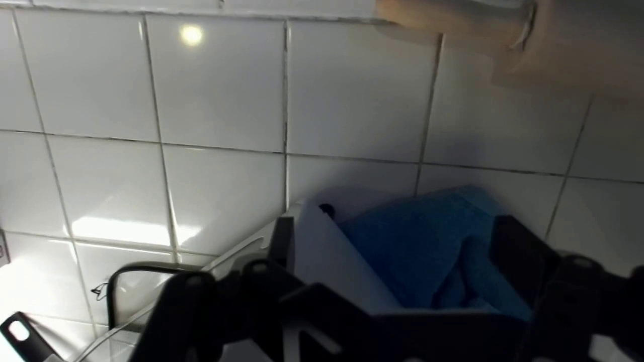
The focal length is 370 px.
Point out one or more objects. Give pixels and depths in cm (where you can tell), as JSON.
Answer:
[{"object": "blue cloth", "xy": [408, 241], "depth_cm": 30.3}, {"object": "pale panel", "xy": [335, 262]}]

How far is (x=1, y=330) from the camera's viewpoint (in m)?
0.429

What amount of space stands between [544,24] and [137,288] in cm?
42.7

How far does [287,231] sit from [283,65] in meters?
0.181

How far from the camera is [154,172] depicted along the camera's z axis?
1.109 ft

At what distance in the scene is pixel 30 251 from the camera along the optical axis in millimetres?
396

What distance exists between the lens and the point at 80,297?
1.362 feet

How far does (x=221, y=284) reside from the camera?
114 millimetres

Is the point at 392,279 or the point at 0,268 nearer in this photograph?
the point at 392,279

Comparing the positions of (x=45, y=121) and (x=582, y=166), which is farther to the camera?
(x=45, y=121)

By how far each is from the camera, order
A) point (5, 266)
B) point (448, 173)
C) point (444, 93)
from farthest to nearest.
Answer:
point (5, 266) > point (448, 173) > point (444, 93)

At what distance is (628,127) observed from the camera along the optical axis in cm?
26.9

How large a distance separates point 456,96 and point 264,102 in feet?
0.489

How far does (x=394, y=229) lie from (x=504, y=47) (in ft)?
0.501

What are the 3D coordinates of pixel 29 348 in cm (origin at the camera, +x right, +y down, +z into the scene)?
(-34.3, 19.2, 43.0)

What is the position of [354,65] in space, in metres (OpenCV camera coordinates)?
(0.023, -0.089, 0.277)

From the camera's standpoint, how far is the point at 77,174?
350 mm

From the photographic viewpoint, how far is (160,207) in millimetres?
353
